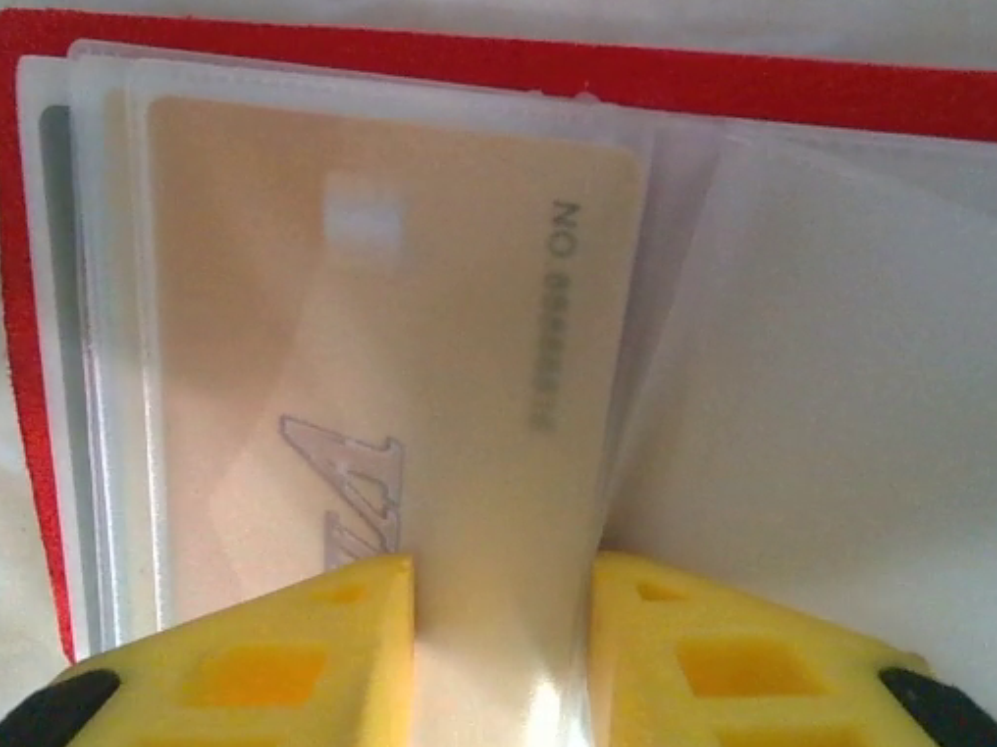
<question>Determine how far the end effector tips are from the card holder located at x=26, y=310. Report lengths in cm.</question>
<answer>7.4</answer>
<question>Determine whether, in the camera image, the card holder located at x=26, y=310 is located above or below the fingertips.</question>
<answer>above</answer>
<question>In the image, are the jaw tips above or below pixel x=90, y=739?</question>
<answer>above</answer>
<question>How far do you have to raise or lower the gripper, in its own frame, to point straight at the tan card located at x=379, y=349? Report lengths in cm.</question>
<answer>up 3.0</answer>
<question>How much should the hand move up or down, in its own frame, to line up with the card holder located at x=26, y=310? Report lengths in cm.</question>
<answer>up 2.5</answer>
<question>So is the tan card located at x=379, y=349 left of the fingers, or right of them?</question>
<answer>left</answer>
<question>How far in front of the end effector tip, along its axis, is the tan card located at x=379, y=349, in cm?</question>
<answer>0.5</answer>
